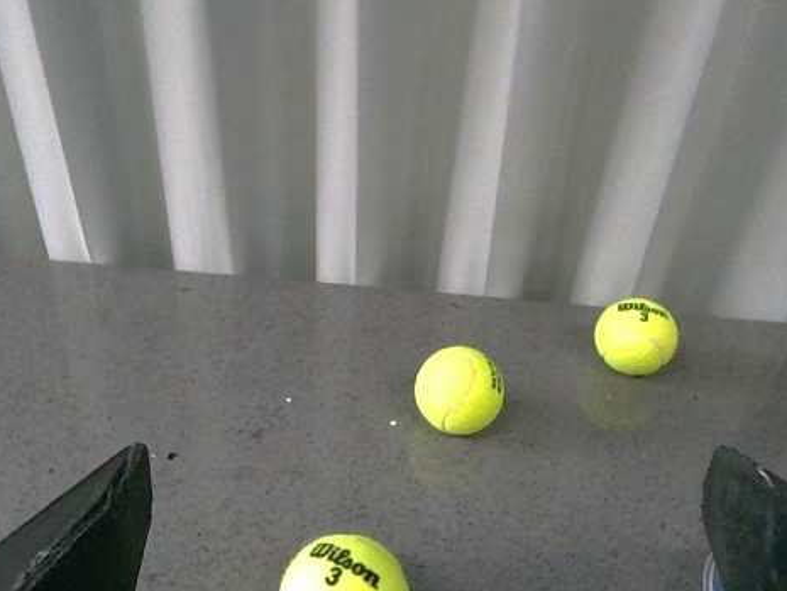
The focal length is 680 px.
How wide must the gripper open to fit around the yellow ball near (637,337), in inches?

2.6 in

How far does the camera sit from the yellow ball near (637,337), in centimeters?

56.5 cm

